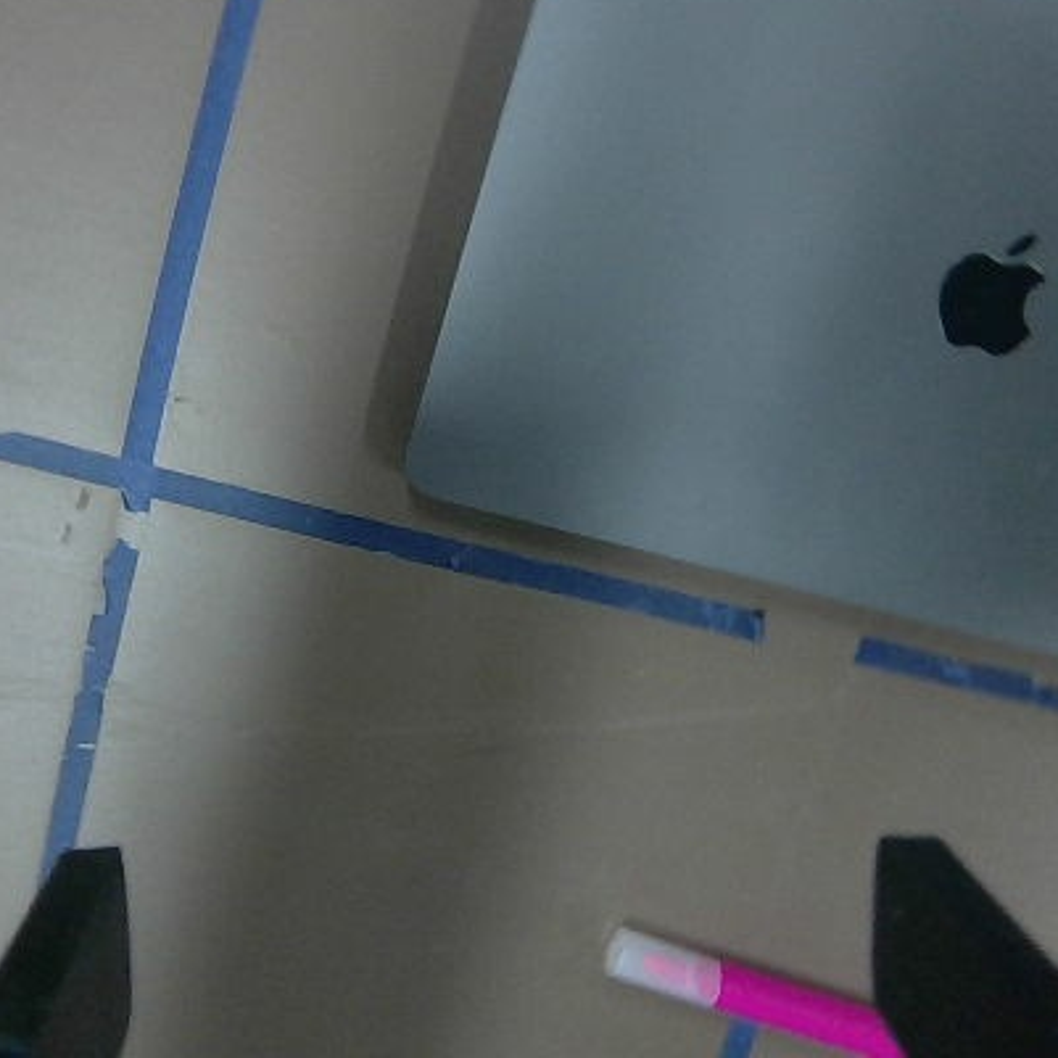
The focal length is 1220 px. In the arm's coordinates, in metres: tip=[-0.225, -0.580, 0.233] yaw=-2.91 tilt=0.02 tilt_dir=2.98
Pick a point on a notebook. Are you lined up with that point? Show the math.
Notebook: at (866, 241)
Going straight down, the gripper lands at: (425, 523)
Error right in the picture ≈ 0.133 m
Error up in the picture ≈ 0.084 m
Picture right, in the arm's axes = (cos(yaw), sin(yaw)) = (cos(-2.91), sin(-2.91)) = (-0.973, -0.230)
Picture up, in the arm's axes = (-sin(yaw), cos(yaw)) = (0.230, -0.973)
Move = error right * picture right + error up * picture up = 0.133 * (-0.973, -0.230) + 0.084 * (0.230, -0.973) = (-0.110, -0.112) m
Goal = tip + move = (-0.225, -0.580) + (-0.110, -0.112) = (-0.335, -0.692) m
Distance to move = sqrt((-0.110)^2 + (-0.112)^2) = 0.157 m
Lined up (within 0.02 m)? 0.157 >= 0.02, so no
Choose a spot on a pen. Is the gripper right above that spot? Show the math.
Pen: at (747, 993)
Going straight down, the gripper lands at: (425, 523)
Error right in the picture ≈ 0.104 m
Error up in the picture ≈ -0.163 m
Picture right, in the arm's axes = (cos(yaw), sin(yaw)) = (cos(-2.91), sin(-2.91)) = (-0.973, -0.230)
Picture up, in the arm's axes = (-sin(yaw), cos(yaw)) = (0.230, -0.973)
Move = error right * picture right + error up * picture up = 0.104 * (-0.973, -0.230) + (-0.163) * (0.230, -0.973) = (-0.139, 0.135) m
Goal = tip + move = (-0.225, -0.580) + (-0.139, 0.135) = (-0.364, -0.445) m
Distance to move = sqrt((-0.139)^2 + 0.135^2) = 0.194 m
Lined up (within 0.02 m)? 0.194 >= 0.02, so no
